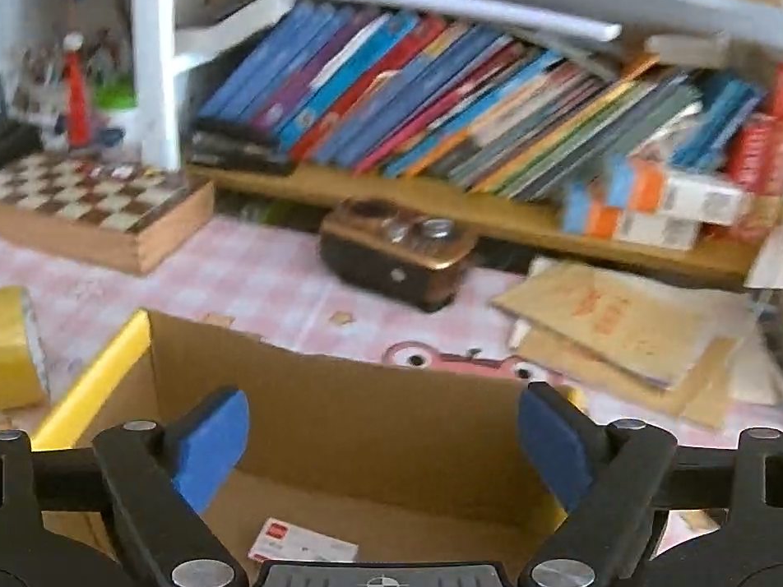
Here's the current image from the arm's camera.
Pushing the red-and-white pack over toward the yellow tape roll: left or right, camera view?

left

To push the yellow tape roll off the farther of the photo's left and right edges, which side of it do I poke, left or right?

left

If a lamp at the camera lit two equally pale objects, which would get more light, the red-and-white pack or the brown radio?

the red-and-white pack

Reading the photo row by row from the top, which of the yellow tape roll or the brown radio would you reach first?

the brown radio

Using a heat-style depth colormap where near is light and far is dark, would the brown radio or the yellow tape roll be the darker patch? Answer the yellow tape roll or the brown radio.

the brown radio

